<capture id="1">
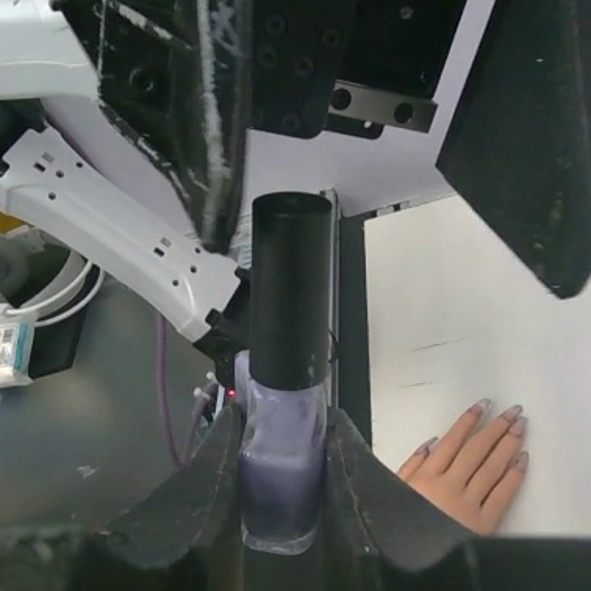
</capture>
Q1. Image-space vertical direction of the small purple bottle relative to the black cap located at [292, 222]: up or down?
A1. Down.

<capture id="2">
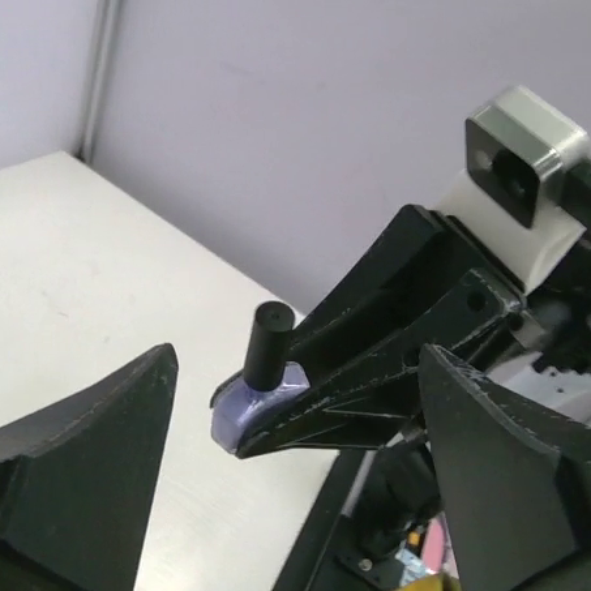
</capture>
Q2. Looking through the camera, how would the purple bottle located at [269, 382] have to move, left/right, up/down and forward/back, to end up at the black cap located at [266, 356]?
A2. Left by 0 mm, up by 11 mm and back by 11 mm.

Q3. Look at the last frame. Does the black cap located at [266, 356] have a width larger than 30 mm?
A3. No.

